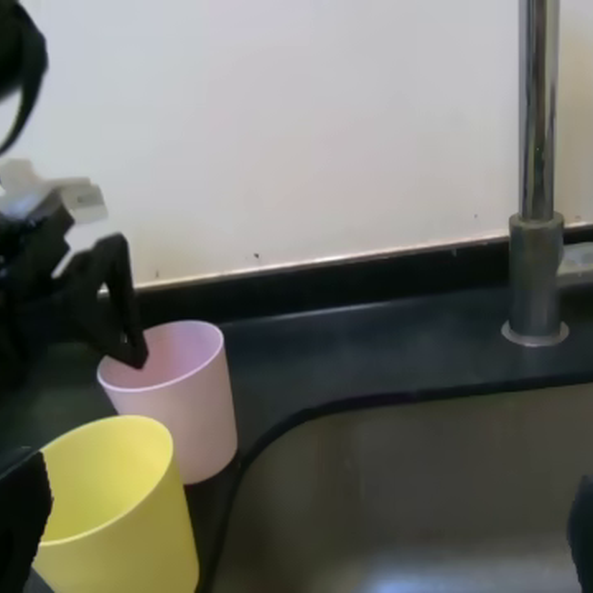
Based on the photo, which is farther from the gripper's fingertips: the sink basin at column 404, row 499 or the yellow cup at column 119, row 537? the sink basin
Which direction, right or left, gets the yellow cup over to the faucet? right
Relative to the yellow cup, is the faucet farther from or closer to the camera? farther
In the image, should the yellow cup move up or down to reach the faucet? up
